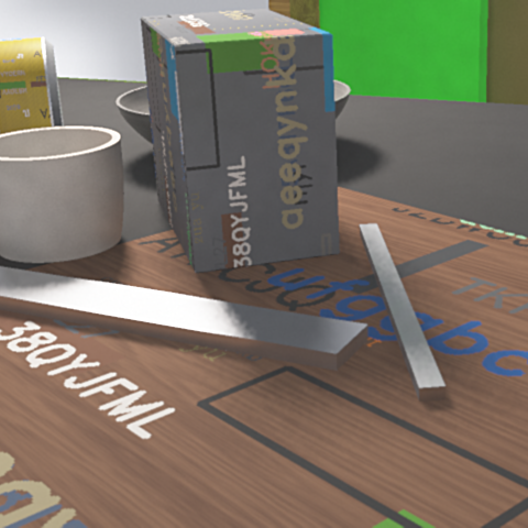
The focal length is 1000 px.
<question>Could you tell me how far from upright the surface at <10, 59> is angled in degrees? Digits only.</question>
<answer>57</answer>
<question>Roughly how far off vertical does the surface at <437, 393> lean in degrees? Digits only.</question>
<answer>0</answer>
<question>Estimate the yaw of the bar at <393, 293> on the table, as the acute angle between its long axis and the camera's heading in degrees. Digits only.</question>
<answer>0</answer>
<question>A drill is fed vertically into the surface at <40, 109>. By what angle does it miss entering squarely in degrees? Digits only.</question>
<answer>72</answer>
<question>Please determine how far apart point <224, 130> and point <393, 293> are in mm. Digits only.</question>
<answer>97</answer>
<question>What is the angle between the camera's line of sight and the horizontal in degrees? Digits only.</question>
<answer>20</answer>
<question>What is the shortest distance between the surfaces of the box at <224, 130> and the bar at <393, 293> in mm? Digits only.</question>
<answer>12</answer>
